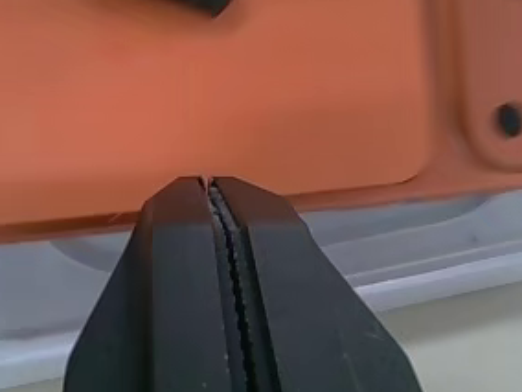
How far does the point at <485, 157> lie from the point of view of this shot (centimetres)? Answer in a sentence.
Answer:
In camera coordinates, the point at <485, 157> has a depth of 14.0 centimeters.
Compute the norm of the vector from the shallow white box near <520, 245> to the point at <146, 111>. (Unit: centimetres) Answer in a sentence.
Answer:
The actual distance between the shallow white box near <520, 245> and the point at <146, 111> is close to 11.8 centimeters.
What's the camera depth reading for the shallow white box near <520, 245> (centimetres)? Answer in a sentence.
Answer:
The shallow white box near <520, 245> lies at roughly 19.8 centimeters from the camera.
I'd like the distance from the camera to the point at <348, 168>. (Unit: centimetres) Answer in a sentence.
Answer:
The point at <348, 168> appears at a camera distance of 13.1 centimeters.
